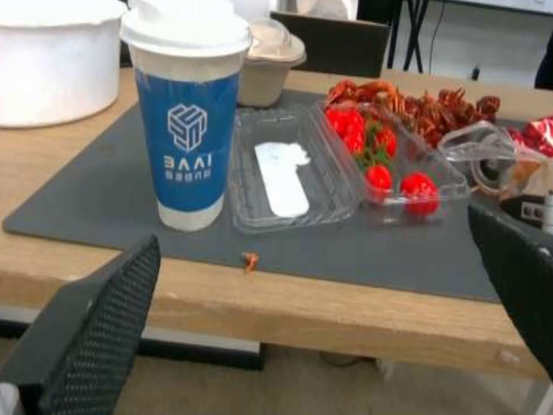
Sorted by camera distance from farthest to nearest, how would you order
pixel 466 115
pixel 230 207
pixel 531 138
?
pixel 466 115, pixel 531 138, pixel 230 207

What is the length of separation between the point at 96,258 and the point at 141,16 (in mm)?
131

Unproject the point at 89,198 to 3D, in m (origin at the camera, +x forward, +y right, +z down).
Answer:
(0.325, -0.162, -0.006)

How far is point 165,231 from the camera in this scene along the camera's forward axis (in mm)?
297

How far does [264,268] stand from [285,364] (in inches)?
40.83

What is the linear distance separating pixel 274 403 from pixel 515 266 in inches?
44.58

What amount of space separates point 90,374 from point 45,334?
0.037 feet

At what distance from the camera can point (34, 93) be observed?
15.98 inches

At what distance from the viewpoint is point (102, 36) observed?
1.421ft

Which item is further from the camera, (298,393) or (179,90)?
(298,393)

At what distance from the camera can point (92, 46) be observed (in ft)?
1.400

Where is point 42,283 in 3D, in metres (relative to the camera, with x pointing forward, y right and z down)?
(0.251, -0.158, 0.038)

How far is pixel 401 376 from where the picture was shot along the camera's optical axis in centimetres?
125.1

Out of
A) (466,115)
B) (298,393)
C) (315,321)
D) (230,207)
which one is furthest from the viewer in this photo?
(298,393)

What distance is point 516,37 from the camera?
8.784 feet

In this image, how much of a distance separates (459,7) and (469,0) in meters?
0.181

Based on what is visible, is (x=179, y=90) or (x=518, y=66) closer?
(x=179, y=90)

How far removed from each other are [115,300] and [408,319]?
206mm

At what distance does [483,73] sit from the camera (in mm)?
2784

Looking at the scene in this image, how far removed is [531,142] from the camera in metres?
0.412

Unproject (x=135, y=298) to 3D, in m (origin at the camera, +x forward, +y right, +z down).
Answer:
(0.103, -0.039, 0.019)

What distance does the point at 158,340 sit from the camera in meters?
1.212

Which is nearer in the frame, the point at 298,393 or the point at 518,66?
the point at 298,393
